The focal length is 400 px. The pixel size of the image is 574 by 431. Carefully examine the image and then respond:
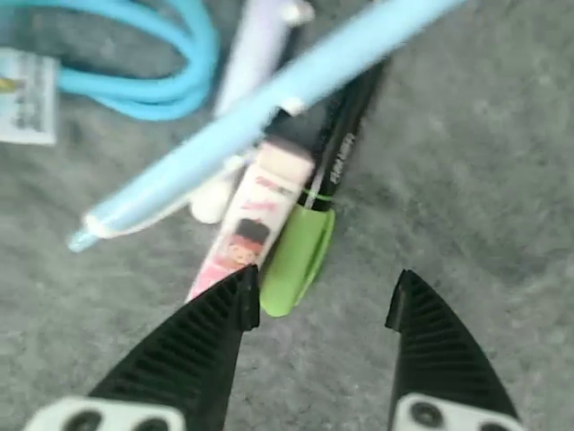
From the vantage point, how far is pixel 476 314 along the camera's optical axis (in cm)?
14.9

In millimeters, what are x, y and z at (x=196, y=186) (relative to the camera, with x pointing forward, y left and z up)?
(119, 29, 9)

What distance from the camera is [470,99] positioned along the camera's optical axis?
124mm

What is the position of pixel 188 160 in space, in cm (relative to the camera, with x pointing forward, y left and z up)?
(11.3, 3.0, 1.5)

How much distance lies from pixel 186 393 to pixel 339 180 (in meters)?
0.076

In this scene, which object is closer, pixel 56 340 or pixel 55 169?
pixel 55 169

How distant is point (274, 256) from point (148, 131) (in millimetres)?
56

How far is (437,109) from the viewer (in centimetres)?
12.5

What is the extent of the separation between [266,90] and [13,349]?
0.142 metres

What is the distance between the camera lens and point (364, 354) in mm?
155

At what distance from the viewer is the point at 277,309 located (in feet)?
0.451

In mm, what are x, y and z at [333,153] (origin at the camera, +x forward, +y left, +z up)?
(125, -12, 19)

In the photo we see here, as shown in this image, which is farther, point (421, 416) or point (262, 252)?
point (262, 252)

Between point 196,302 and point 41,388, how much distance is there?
10.6 cm

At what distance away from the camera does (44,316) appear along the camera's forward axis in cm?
15.2

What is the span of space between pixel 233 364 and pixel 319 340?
0.178 feet

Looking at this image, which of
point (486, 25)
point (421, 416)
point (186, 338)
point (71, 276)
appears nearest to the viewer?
point (421, 416)

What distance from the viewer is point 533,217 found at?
13.6 centimetres

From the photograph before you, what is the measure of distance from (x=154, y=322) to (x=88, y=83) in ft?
0.282

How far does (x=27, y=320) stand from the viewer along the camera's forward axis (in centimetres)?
15.2

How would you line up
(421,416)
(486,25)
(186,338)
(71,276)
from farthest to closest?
(71,276) > (486,25) > (186,338) > (421,416)

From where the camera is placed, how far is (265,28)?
10.8 cm

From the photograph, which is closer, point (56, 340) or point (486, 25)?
point (486, 25)
